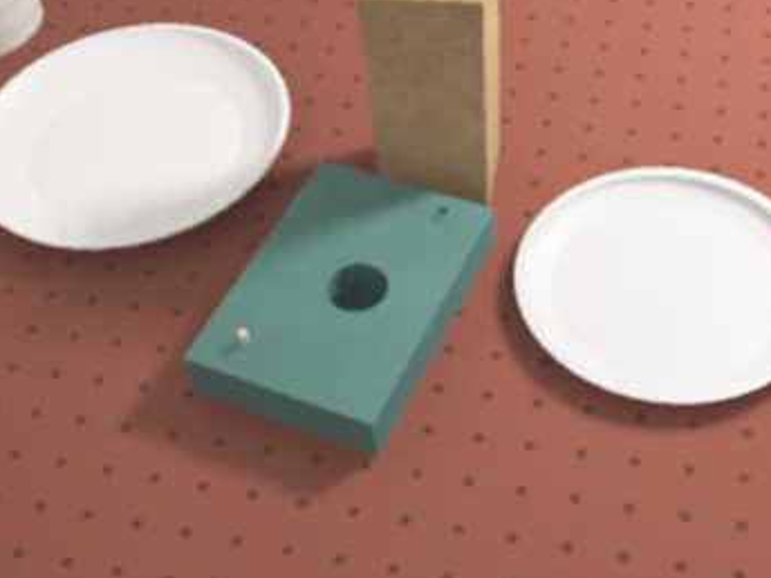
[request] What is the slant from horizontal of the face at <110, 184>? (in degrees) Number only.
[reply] 0
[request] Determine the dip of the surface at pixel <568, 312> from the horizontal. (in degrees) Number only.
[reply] 1
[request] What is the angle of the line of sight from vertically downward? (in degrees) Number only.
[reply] 40
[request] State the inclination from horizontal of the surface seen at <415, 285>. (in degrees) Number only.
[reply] 0
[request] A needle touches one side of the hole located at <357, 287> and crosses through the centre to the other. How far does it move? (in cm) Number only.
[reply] 3.5
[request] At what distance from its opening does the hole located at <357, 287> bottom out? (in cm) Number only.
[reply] 2.9
